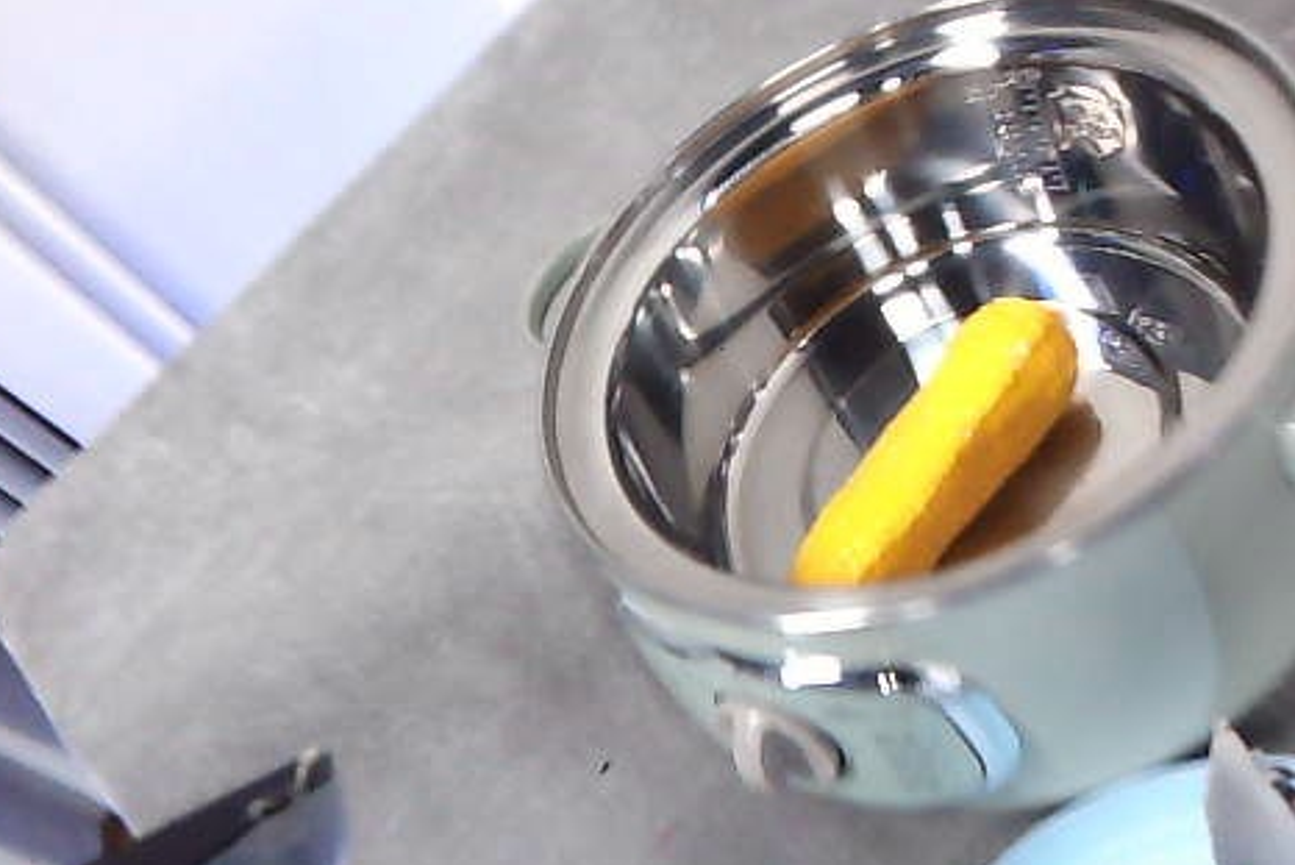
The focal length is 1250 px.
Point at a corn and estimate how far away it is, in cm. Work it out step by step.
Location: (937, 438)
Edge pixels: (892, 419), (996, 497)
Span in pixels = √((996 − 892)² + (497 − 419)²) = 130 px
Real span ≈ 4.2 cm
Depth = focal length × real span ÷ span in pixels = 1250 × 4.2 ÷ 130 = 40.4 cm
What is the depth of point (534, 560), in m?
0.56
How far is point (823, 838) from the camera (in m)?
0.43
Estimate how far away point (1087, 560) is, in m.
0.29
